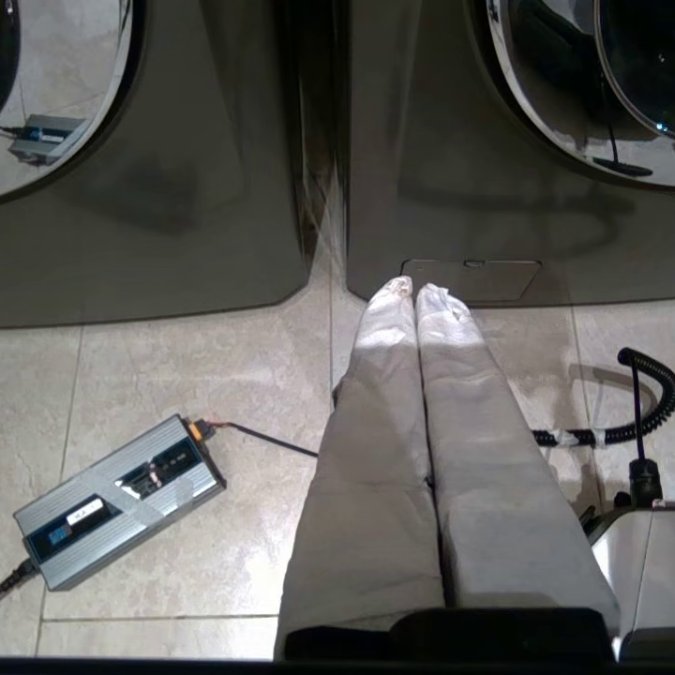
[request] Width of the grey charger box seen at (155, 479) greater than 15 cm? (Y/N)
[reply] N.
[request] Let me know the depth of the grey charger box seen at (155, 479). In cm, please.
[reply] Approximately 69.8 cm.
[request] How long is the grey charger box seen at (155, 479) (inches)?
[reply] Approximately 8.6 in.
